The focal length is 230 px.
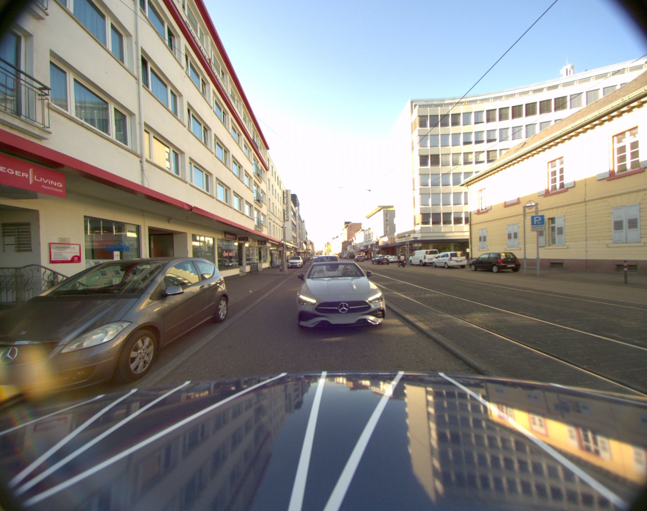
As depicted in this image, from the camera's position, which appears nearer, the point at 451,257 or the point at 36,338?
the point at 36,338

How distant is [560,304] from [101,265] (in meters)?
14.1

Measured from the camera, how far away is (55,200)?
14.5 feet

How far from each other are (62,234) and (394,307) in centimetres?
899

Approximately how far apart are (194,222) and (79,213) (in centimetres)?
474

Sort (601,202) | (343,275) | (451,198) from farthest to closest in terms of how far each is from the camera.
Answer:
(451,198)
(601,202)
(343,275)

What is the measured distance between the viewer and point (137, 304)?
315 cm

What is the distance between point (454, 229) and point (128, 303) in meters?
41.9

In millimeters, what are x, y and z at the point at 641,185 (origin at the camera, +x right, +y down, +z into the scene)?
(16149, -3697, 11571)

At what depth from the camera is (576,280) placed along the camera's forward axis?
38.9ft

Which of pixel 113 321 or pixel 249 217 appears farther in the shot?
pixel 249 217

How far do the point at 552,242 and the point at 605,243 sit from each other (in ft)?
10.4

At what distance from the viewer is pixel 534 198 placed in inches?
683

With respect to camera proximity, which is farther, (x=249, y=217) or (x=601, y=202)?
(x=249, y=217)

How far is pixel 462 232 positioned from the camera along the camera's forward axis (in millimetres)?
37046

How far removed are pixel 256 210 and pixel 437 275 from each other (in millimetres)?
18830

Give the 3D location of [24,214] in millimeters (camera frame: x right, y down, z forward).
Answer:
(-6620, -954, 5012)

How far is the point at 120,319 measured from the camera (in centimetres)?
289

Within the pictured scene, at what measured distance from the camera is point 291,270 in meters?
25.9

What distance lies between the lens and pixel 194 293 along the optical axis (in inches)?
171

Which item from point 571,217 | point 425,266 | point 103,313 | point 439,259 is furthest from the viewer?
point 425,266

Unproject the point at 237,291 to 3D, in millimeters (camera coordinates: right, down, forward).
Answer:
(-4393, 1652, 11366)

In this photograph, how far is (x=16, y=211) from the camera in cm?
487
